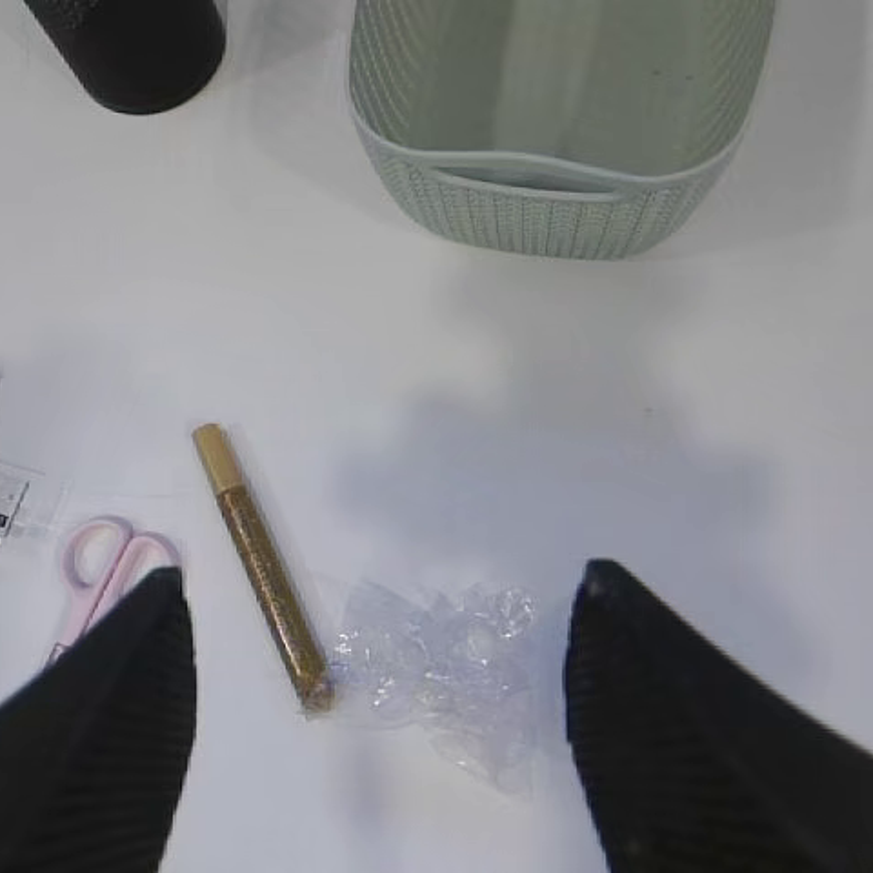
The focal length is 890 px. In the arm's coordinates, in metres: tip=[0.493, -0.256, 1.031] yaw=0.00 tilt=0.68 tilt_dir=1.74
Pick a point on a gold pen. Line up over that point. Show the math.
Gold pen: at (262, 570)
Spot straight below the gripper: (445, 611)
Offset right in the image ≈ -0.073 m
Offset up in the image ≈ 0.017 m
Image right, in the arm's axes = (cos(yaw), sin(yaw)) = (cos(0.00), sin(0.00)) = (1.000, 0.000)
Image up, in the arm's axes = (-sin(yaw), cos(yaw)) = (0.000, 1.000)
Move = offset right · image right + offset up · image up = -0.073 · (1.000, 0.000) + 0.017 · (0.000, 1.000) = (-0.073, 0.017) m
New position = tip + move = (0.493, -0.256) + (-0.073, 0.017) = (0.420, -0.239) m
Length of the move = √((-0.073)² + 0.017²) = 0.075 m
Lined up before moving (within 0.02 m)? 0.075 ≥ 0.02, so no
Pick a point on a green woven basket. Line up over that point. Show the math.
Green woven basket: at (562, 100)
Spot straight below the gripper: (445, 611)
Offset right in the image ≈ 0.061 m
Offset up in the image ≈ 0.232 m
Image right, in the arm's axes = (cos(yaw), sin(yaw)) = (cos(0.00), sin(0.00)) = (1.000, 0.000)
Image up, in the arm's axes = (-sin(yaw), cos(yaw)) = (0.000, 1.000)
Move = offset right · image right + offset up · image up = 0.061 · (1.000, 0.000) + 0.232 · (0.000, 1.000) = (0.061, 0.232) m
New position = tip + move = (0.493, -0.256) + (0.061, 0.232) = (0.554, -0.024) m
Length of the move = √(0.061² + 0.232²) = 0.240 m
Lined up before moving (within 0.02 m)? 0.240 ≥ 0.02, so no
